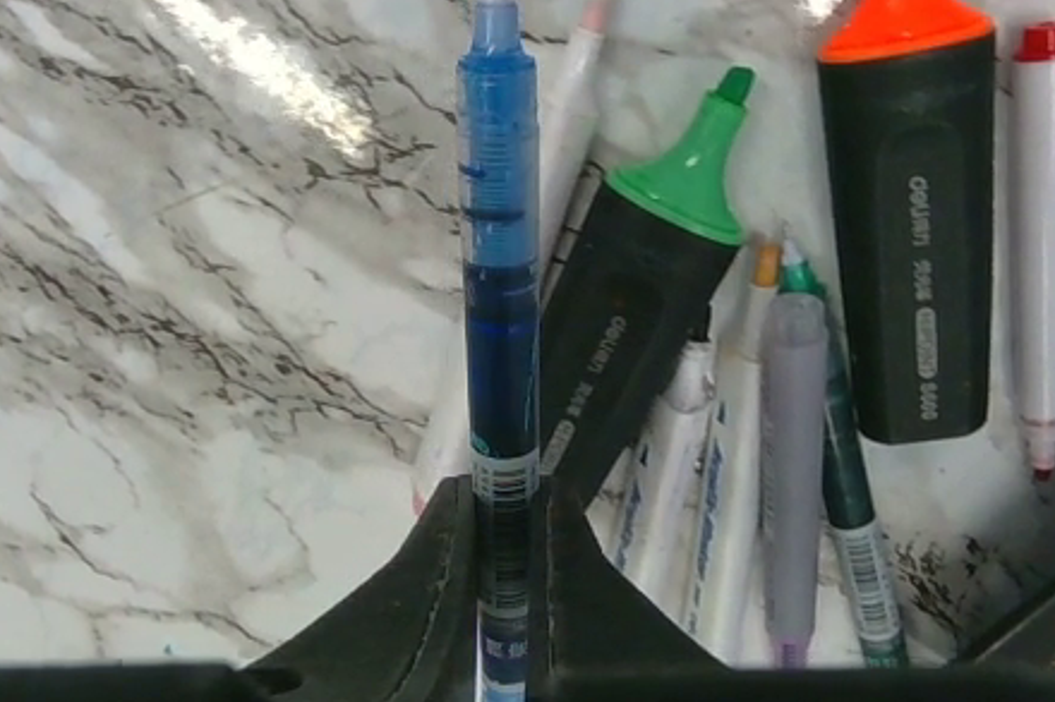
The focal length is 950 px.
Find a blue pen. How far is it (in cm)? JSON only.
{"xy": [499, 85], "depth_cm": 10.6}
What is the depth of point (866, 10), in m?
0.15
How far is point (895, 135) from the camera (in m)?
0.15
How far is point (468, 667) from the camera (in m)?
0.11
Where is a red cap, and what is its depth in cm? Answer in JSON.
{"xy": [1049, 41], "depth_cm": 14.9}
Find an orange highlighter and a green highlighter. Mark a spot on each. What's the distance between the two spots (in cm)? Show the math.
Orange highlighter: pixel (909, 70), depth: about 14.5 cm
Green highlighter: pixel (658, 240), depth: about 16.3 cm
Offset in the image plane: about 4.4 cm
Depth offset = 16.3 - 14.5 = 1.8 cm
Distance = sqrt(offset in the image plane^2 + depth offset^2) = sqrt(4.4^2 + 1.8^2) = 4.8 cm
